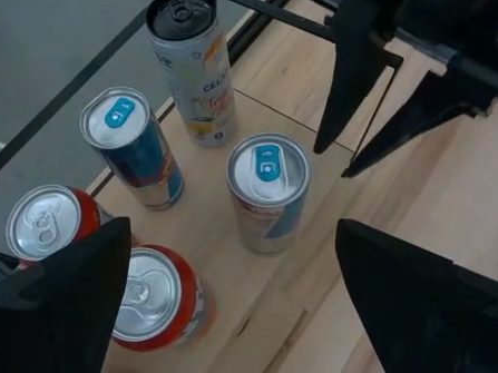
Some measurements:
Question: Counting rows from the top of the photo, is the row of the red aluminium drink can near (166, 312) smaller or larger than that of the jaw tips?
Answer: The row number is larger for the red aluminium drink can near (166, 312).

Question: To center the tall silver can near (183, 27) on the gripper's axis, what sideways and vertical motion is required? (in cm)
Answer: To line the gripper up with the tall silver can near (183, 27) in its own frame, it should move 3.0 cm left and 6.8 cm up.

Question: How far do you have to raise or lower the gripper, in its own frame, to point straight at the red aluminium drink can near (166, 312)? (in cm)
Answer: The gripper's vertical error to the red aluminium drink can near (166, 312), expressed in its own frame, is 8.8 cm down.

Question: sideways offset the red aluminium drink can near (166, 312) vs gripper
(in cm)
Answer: Should be 3.5 cm left.

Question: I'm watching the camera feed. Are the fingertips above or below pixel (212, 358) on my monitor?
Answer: In the photo, the fingertips are above pixel (212, 358).

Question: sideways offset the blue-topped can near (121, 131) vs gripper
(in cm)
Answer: Should be 7.2 cm left.

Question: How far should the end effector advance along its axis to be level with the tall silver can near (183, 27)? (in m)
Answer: Around 0.183 m to go.

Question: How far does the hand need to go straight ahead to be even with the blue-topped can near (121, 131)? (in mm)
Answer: Looks like 151 mm.

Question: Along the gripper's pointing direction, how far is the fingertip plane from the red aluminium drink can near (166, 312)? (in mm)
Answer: The red aluminium drink can near (166, 312) is 70 mm ahead.

